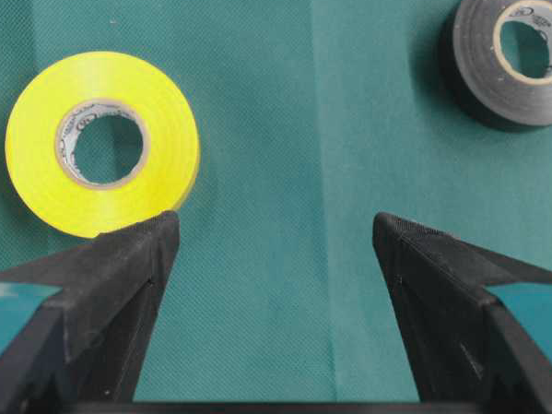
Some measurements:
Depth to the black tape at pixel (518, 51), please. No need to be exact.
approx. 0.26 m
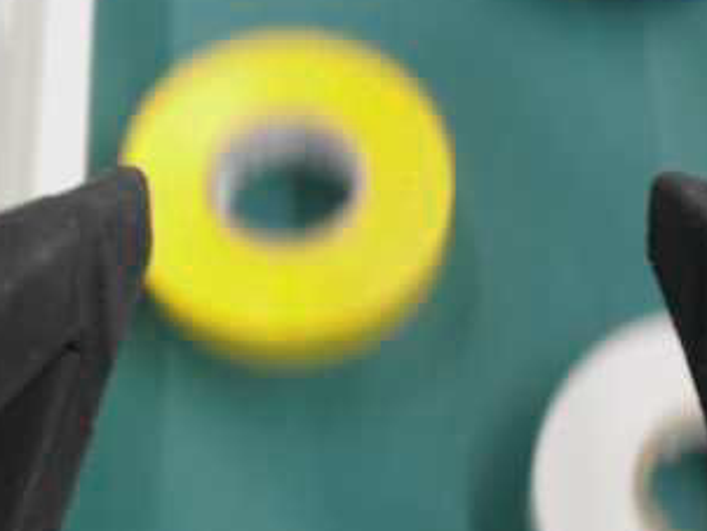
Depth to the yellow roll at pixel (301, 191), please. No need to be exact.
approx. 0.35 m
